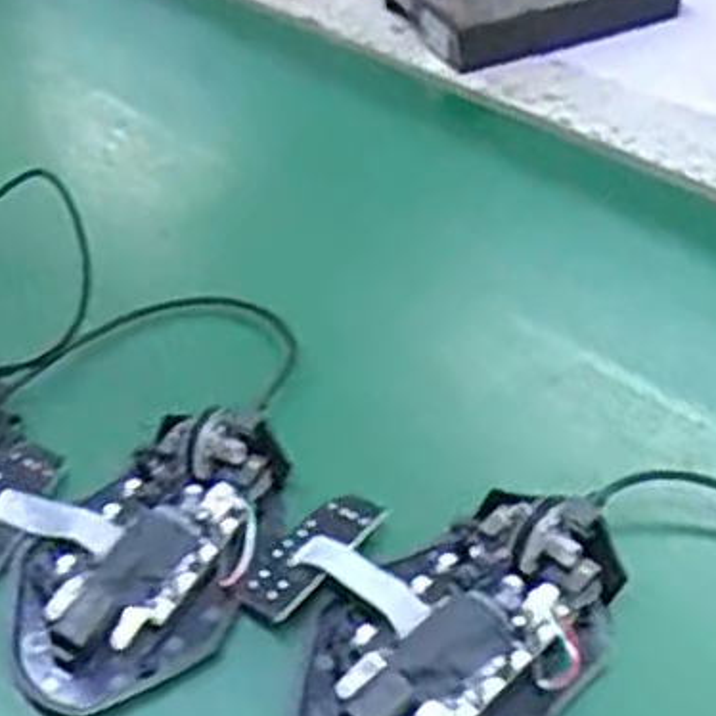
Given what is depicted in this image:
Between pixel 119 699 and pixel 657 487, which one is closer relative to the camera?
pixel 119 699

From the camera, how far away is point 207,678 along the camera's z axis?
35.0 cm

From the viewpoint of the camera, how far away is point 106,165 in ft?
1.87

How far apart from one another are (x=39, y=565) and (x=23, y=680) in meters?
0.04

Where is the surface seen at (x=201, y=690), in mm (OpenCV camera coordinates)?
(-46, 99, 347)

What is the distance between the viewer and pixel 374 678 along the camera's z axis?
1.110 ft

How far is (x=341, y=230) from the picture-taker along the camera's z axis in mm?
713

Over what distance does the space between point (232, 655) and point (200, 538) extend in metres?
0.04

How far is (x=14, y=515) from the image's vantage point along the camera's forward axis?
39.0 centimetres

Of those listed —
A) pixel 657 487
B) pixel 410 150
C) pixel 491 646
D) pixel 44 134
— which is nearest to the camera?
pixel 491 646

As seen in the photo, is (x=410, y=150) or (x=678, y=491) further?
(x=410, y=150)

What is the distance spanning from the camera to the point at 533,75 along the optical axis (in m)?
0.60

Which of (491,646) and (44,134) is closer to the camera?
(491,646)

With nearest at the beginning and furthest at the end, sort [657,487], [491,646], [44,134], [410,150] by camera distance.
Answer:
[491,646]
[657,487]
[44,134]
[410,150]

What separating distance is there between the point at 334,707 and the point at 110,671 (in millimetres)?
70

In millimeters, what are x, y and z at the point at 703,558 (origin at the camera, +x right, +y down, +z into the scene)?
(108, 62, 371)

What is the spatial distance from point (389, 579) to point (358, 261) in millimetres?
372

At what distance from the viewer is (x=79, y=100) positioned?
2.106ft

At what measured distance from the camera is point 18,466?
15.85 inches

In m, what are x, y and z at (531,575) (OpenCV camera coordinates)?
(0.052, 0.065, 0.356)

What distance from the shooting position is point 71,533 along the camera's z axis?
0.38m

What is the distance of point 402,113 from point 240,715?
16.38 inches

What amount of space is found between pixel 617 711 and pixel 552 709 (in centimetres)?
1.8
